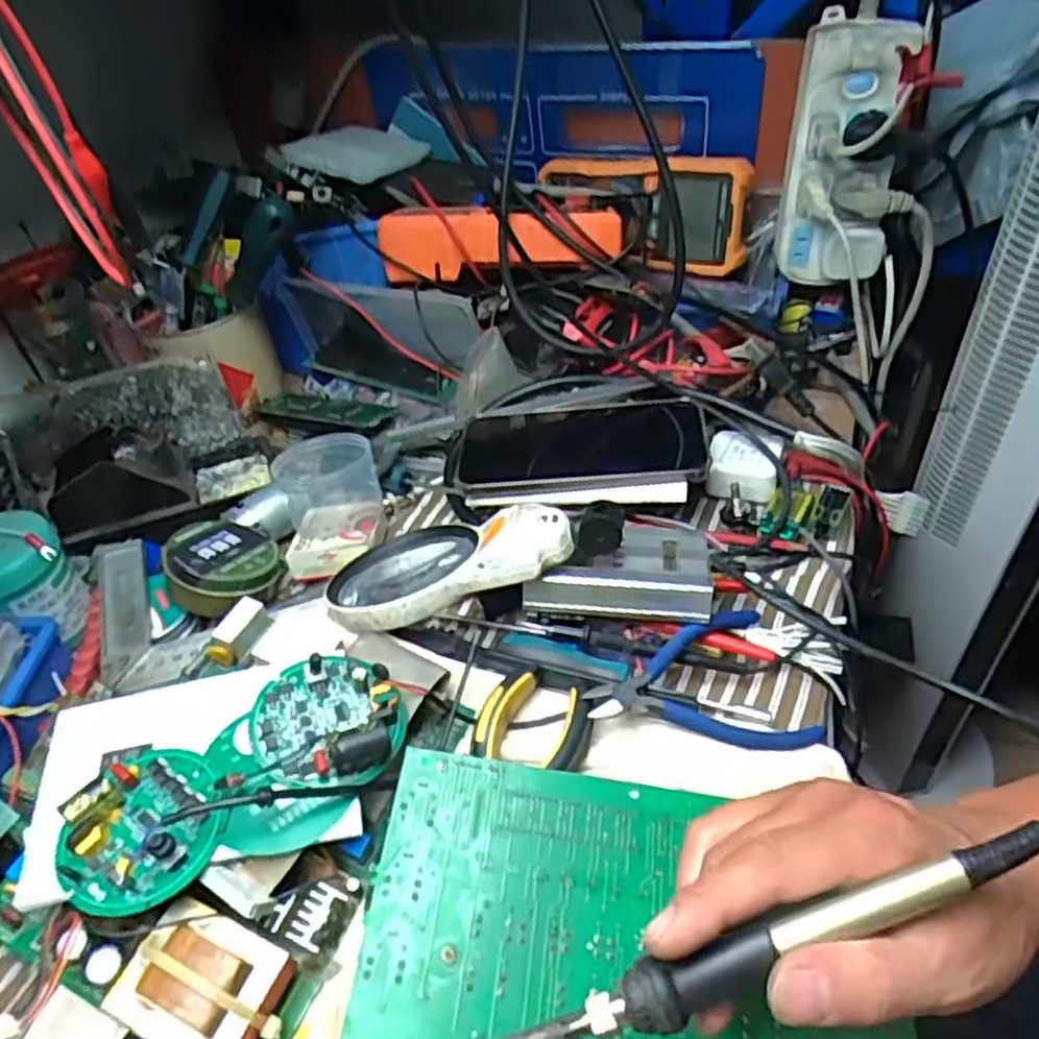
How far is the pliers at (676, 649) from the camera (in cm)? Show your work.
Opposite edges: (590, 690), (827, 734)
True size across the line of sight ≈ 12.4 cm
Apparent size = √((827 - 590)² + (734 - 690)²) = 241 px
Focal length ≈ 790 px
Distance = focal length · true size / apparent size = 790 · 12.4 / 241 = 40.6 cm
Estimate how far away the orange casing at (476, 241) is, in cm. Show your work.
Opposite edges: (378, 247), (622, 238)
True size across the line of sight ≈ 18.2 cm
Apparent size = √((622 - 378)² + (247 - 238)²) = 244 px
Distance = focal length · true size / apparent size = 790 · 18.2 / 244 = 58.9 cm
